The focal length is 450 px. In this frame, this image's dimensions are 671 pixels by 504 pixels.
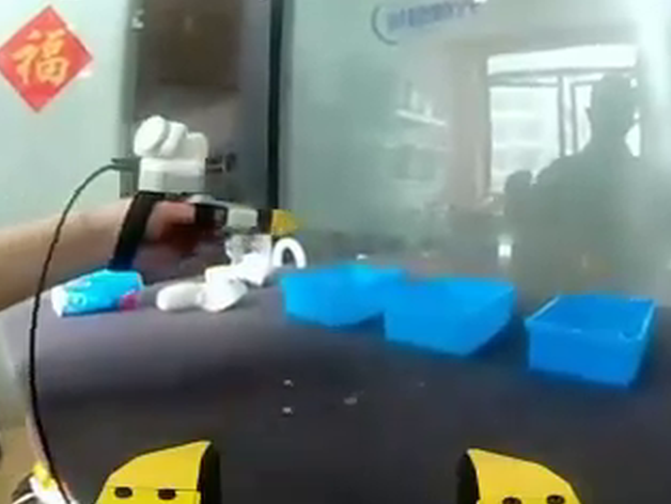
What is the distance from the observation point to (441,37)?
2.512ft

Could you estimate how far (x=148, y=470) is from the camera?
87mm

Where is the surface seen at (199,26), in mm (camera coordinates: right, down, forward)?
(-480, -783, 1391)

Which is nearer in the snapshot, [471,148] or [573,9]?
[573,9]

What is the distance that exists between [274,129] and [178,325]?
0.67 m

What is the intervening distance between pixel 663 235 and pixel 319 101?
0.77 meters

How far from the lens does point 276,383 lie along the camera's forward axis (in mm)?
400

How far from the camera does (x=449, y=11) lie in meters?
0.74

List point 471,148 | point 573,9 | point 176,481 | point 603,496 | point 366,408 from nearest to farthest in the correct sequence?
point 176,481 → point 603,496 → point 366,408 → point 573,9 → point 471,148

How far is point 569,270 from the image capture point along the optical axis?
0.68m

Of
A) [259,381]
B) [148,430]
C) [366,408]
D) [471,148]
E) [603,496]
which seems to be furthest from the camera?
[471,148]

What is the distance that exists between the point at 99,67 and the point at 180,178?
1587 millimetres

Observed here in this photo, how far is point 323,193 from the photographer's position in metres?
1.03

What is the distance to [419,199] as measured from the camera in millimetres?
856

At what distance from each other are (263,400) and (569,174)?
579 mm

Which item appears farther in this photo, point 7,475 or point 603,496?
point 7,475

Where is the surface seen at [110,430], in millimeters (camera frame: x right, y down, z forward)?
(-174, 138, 299)

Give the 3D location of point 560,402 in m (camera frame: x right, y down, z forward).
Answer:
(0.187, 0.127, 0.330)

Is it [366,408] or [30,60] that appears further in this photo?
[30,60]

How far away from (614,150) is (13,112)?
189.5 centimetres

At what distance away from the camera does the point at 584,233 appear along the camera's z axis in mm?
651

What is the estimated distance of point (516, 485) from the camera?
0.08m

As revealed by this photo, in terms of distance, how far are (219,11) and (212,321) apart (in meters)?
1.17
